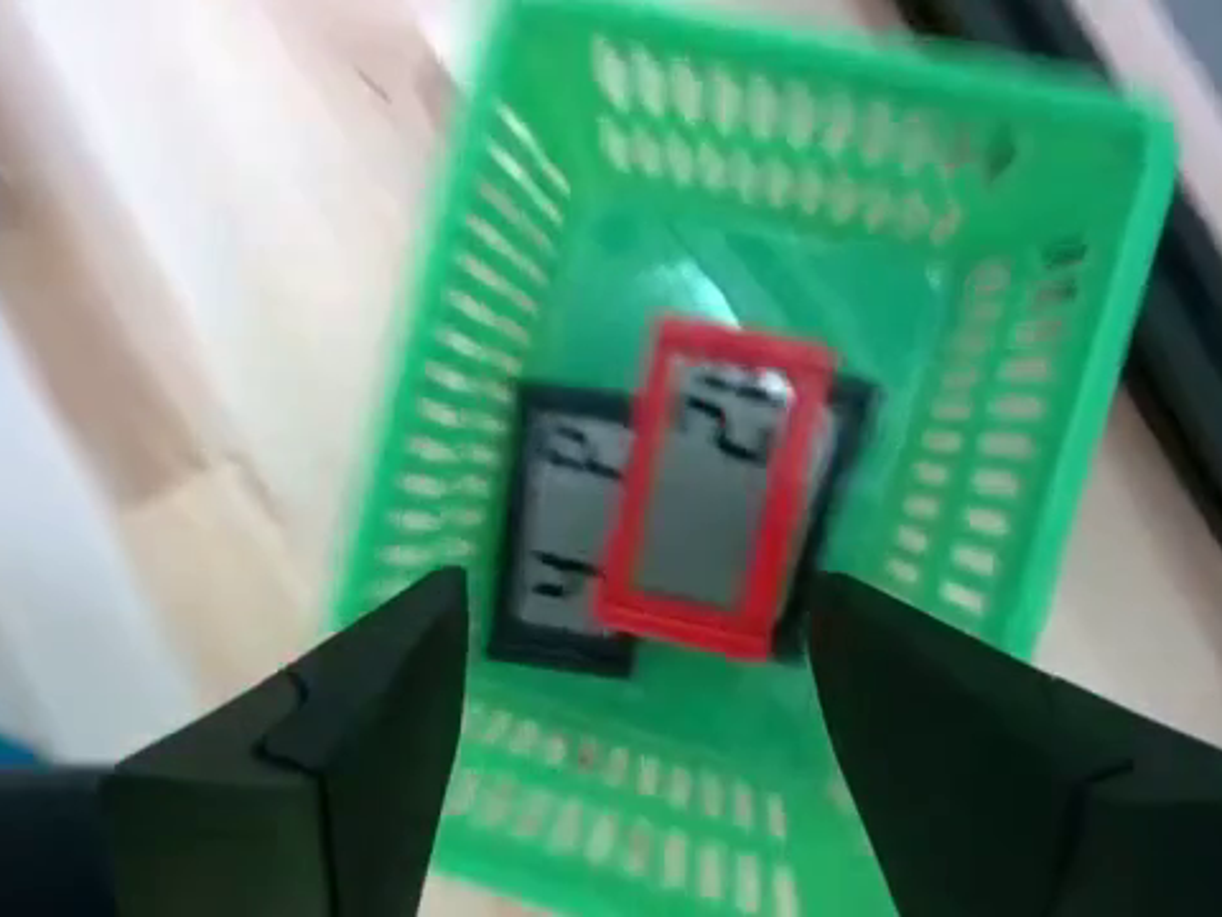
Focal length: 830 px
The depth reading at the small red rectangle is 6.4 in.
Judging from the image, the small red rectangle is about 2.4 in long.
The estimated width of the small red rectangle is 1.4 in.
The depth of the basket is 6.6 in.
